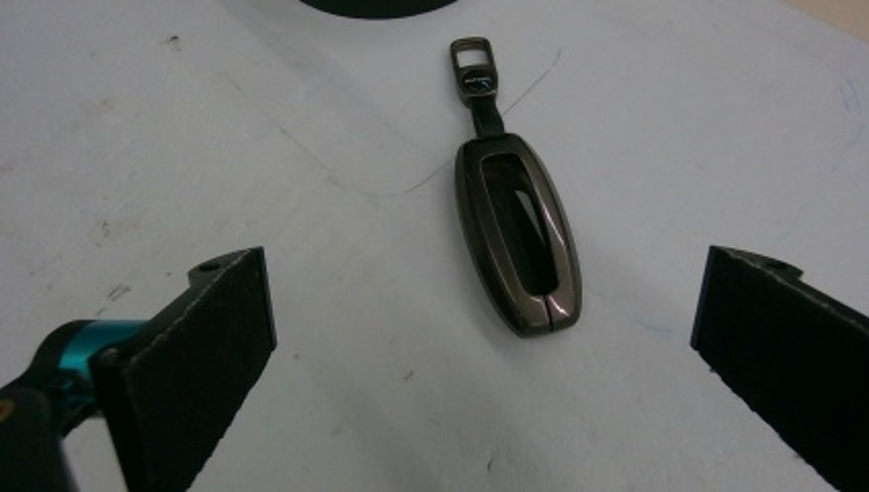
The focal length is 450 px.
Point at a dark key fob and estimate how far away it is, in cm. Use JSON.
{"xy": [511, 212], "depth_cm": 17.6}
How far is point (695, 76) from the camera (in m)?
0.22
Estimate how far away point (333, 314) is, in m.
0.18
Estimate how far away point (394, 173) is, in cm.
20.4
